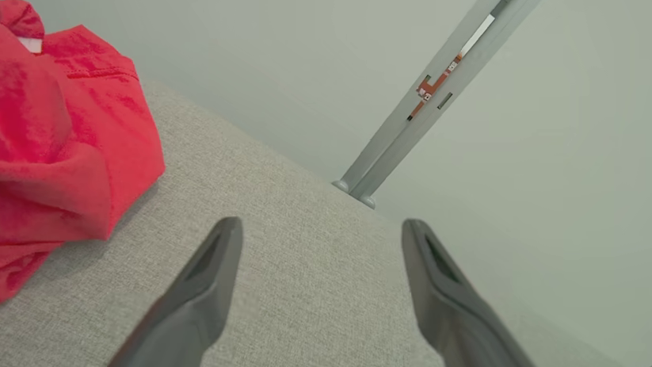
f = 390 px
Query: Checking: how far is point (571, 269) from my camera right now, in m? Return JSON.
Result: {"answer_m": 0.877}
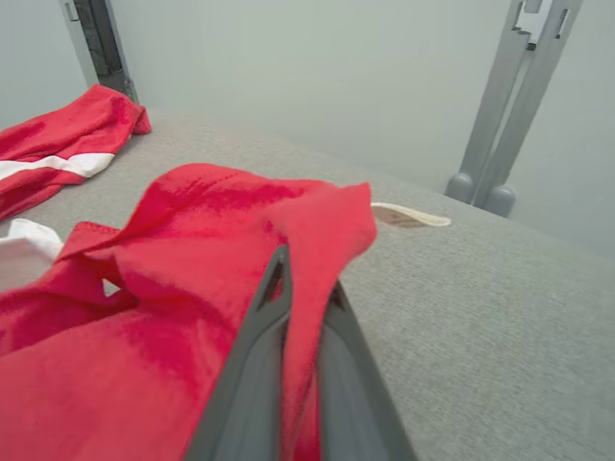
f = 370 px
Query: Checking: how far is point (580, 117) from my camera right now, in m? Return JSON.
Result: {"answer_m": 0.508}
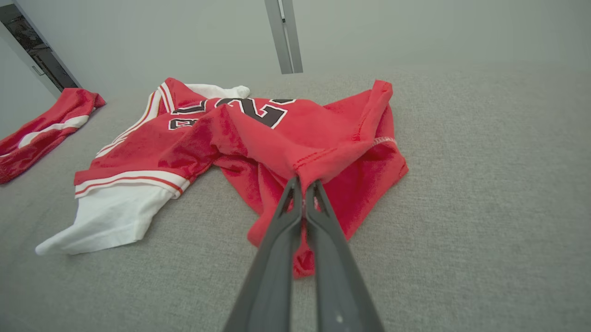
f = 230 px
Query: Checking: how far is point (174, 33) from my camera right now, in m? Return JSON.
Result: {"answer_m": 0.753}
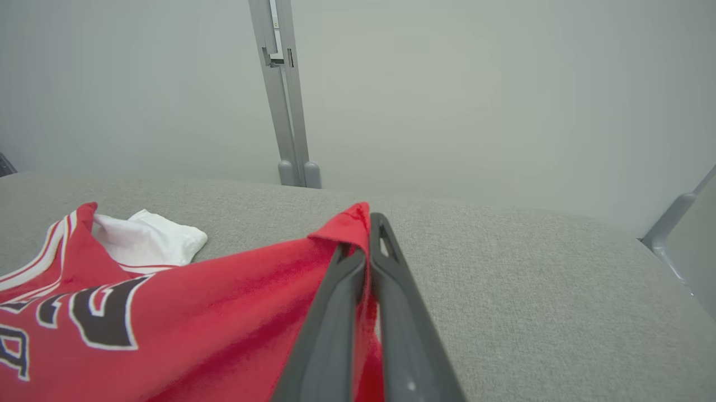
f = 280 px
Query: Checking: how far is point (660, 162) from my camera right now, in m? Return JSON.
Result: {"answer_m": 0.586}
